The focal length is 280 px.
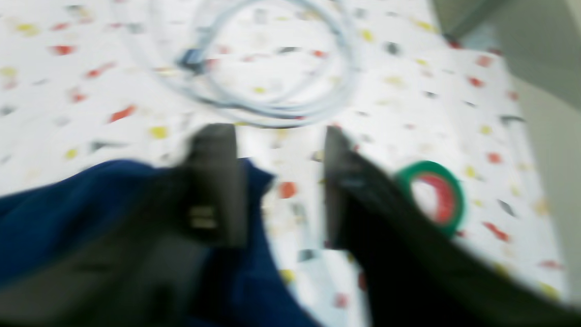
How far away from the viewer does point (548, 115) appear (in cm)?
25.4

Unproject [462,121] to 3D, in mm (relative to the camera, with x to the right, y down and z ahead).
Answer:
(139, -34, 237)

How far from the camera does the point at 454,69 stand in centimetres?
24.7

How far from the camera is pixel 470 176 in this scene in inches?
8.94

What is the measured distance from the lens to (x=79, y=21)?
0.645 feet

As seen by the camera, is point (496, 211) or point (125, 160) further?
point (496, 211)

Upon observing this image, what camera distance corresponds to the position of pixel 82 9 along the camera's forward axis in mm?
198

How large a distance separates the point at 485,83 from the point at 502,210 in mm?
108

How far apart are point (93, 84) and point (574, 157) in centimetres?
38.4

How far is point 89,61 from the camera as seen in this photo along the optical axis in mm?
192

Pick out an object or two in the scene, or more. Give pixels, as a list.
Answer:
- coiled white cable (255, 50)

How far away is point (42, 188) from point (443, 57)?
314 millimetres

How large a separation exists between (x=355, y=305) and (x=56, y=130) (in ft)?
0.754

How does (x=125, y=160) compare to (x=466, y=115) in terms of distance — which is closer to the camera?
(x=125, y=160)

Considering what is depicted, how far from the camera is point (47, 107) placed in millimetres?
181

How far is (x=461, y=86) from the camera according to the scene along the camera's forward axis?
0.245 m

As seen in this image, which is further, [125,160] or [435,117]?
[435,117]

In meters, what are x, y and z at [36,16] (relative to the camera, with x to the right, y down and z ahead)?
(-0.180, -0.105, 0.192)
